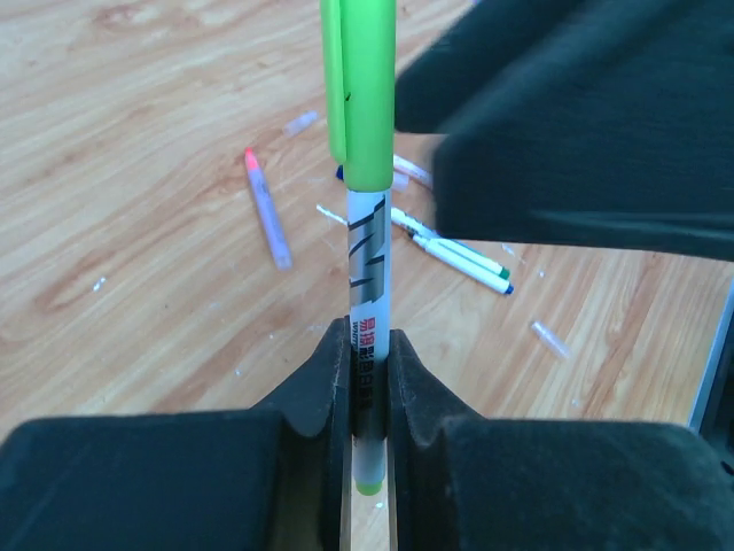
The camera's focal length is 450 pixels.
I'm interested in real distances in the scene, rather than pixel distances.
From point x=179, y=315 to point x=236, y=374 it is 5.1 cm.
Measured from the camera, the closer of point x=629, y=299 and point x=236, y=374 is point x=236, y=374.
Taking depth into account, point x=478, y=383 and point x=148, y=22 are 40.0 cm apart.
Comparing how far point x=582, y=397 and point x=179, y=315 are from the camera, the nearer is point x=179, y=315.
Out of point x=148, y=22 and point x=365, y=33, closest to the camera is point x=365, y=33.
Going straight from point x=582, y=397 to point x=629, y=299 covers 10.9 cm.
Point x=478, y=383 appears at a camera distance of 29.4 cm.
